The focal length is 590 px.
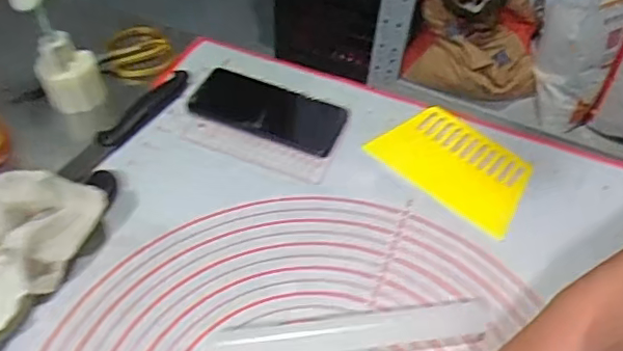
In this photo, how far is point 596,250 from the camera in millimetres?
549

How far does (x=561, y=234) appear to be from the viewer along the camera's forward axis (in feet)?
1.82

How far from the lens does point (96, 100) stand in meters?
0.61

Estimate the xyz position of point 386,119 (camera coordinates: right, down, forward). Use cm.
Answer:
(8.3, -6.1, 64.2)

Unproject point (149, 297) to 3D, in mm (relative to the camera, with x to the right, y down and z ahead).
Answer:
(-136, 102, 491)

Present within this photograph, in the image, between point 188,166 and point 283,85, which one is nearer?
point 188,166

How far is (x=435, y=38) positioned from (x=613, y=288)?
124.7 centimetres

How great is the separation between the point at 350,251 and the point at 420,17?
3.498 feet

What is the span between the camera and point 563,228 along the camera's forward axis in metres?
0.56

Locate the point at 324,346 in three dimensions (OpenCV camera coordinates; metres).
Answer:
(0.010, 0.134, 0.461)

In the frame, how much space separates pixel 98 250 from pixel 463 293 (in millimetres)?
323

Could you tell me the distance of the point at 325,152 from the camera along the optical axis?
60.2 centimetres

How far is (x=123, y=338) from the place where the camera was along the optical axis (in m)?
0.47

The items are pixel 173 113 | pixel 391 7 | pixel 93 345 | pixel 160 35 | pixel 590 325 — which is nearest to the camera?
pixel 590 325

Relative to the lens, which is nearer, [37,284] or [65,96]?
[37,284]

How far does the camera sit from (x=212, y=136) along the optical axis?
0.60m

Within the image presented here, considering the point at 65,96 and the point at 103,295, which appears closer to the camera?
the point at 103,295

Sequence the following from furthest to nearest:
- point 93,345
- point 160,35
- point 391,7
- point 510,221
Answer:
point 391,7, point 160,35, point 510,221, point 93,345

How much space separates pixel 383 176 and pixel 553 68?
3.251ft

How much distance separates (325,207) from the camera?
55.9cm

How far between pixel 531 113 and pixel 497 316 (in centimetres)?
119.3

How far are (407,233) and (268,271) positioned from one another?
0.13 metres

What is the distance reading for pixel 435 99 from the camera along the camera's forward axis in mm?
1479
